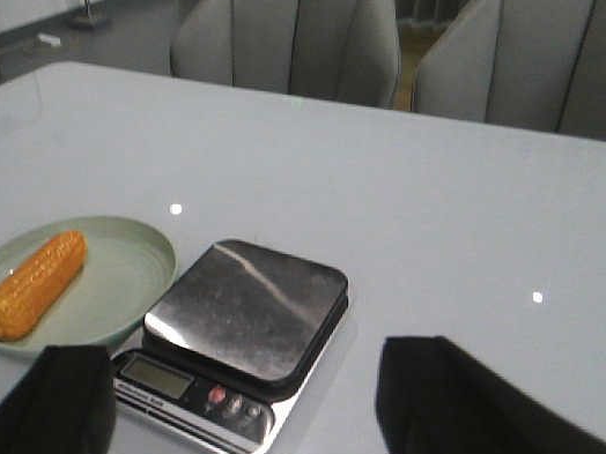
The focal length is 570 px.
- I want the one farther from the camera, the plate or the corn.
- The plate
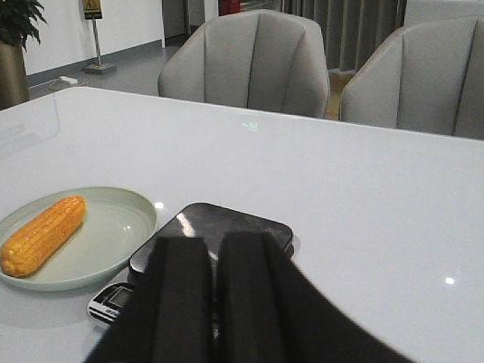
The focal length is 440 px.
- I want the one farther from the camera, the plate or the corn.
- The plate
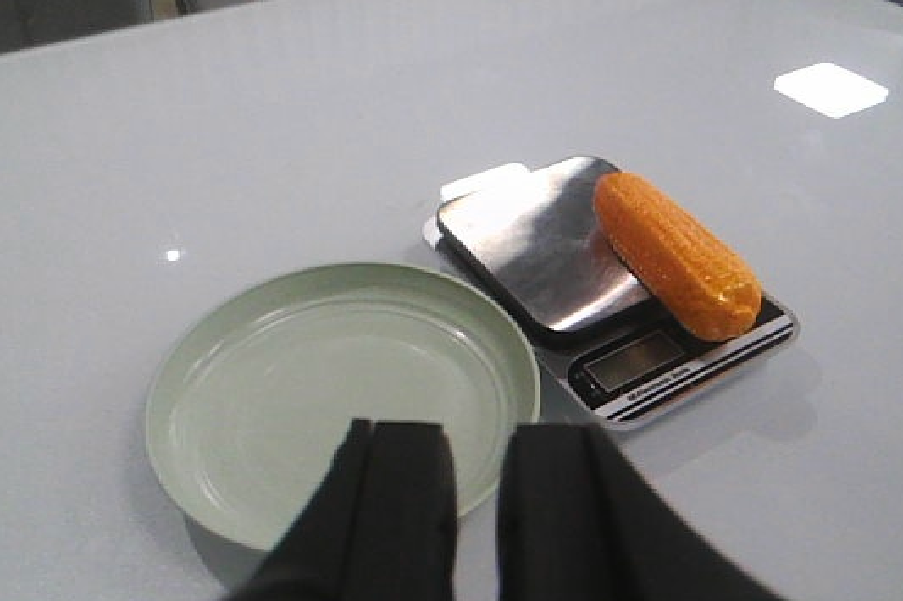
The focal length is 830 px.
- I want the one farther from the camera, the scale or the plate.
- The scale
